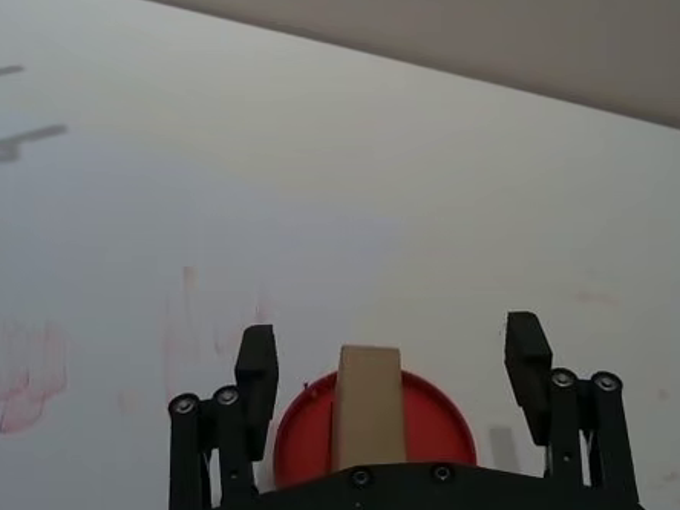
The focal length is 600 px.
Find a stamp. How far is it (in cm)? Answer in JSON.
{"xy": [369, 405], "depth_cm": 16.6}
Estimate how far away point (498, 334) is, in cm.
25.0
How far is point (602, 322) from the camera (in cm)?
26.0
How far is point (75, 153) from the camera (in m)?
0.32
